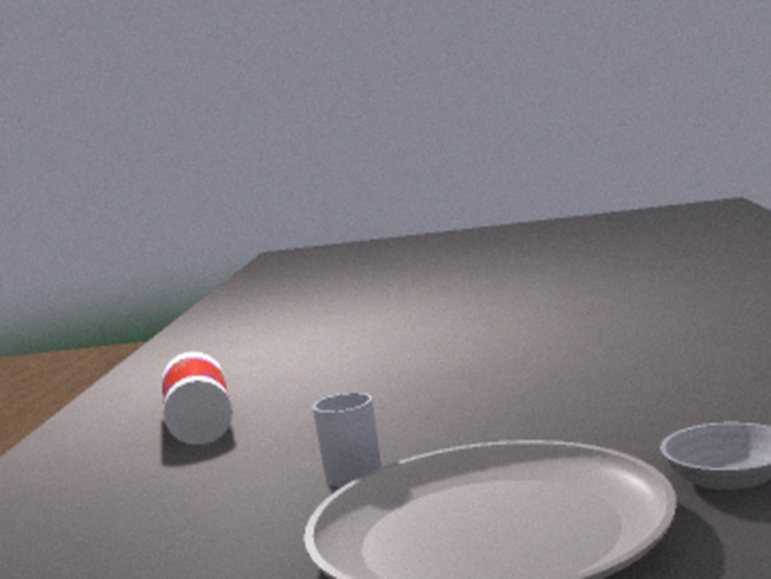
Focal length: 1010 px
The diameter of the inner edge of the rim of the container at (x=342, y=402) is 4 centimeters.
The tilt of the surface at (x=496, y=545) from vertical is 90°.
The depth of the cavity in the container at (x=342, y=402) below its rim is 5 centimeters.
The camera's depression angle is 11°.
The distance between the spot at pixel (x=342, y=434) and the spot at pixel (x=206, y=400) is 17 centimeters.
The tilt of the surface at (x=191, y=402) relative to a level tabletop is 90°.
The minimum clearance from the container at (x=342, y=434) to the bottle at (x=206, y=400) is 13 centimeters.
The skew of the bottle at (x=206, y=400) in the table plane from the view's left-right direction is 78°.
